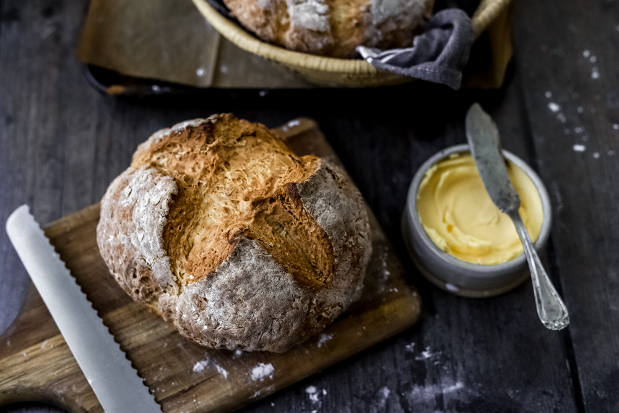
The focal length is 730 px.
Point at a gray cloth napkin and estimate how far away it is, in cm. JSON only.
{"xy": [431, 51], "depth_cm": 54.1}
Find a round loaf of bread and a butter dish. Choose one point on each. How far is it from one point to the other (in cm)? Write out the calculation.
Round loaf of bread: at (236, 235), depth ≈ 46.9 cm
Butter dish: at (460, 268), depth ≈ 52.5 cm
Gap in the image plane ≈ 15.8 cm
Depth gap = 52.5 − 46.9 = 5.6 cm
Total distance = √(gap in the image plane² + depth gap²) = √(15.8² + 5.6²) = 16.8 cm
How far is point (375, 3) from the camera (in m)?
0.54
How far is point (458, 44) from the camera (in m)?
0.53
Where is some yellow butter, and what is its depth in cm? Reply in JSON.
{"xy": [475, 212], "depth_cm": 55.1}
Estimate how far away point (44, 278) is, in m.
0.53
